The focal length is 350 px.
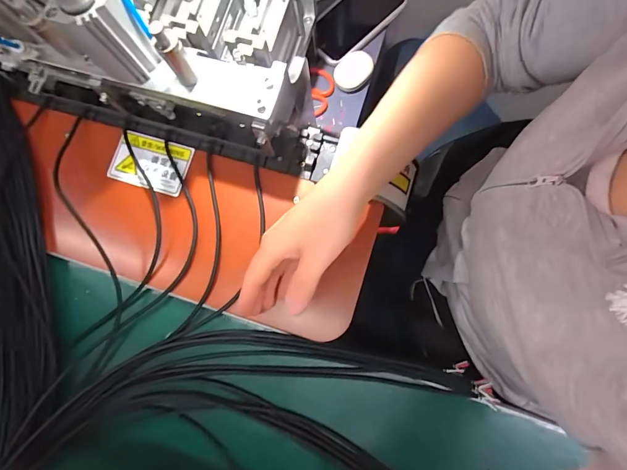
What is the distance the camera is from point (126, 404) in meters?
0.34

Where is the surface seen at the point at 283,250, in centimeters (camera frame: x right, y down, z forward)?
(-2.3, 1.2, 26.5)

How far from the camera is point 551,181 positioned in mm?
228

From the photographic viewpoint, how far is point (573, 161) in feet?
0.72

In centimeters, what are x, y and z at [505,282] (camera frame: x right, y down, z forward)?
(12.6, 3.1, 22.9)

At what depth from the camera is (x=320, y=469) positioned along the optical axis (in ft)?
1.06

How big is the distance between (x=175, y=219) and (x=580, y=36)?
0.37m

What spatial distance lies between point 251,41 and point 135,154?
0.17 meters

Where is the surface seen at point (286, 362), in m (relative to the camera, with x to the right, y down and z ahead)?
(-0.026, 0.125, 0.343)

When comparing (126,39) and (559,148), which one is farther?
(126,39)

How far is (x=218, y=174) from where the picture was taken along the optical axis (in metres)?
0.37

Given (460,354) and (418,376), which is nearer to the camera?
(418,376)

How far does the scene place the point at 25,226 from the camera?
1.216ft

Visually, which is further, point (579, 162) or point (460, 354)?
point (460, 354)

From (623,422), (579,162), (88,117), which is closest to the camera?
(623,422)

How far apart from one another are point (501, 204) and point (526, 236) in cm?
3.7

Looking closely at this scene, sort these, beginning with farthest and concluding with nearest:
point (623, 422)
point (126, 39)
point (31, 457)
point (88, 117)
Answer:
point (88, 117)
point (31, 457)
point (126, 39)
point (623, 422)

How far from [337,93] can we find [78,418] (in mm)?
490

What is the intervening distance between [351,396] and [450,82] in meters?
0.29

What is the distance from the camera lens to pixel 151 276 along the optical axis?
36.5 cm

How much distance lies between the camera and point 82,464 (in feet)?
1.05

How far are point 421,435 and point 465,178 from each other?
10.31 inches

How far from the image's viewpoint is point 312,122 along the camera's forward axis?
20.14 inches
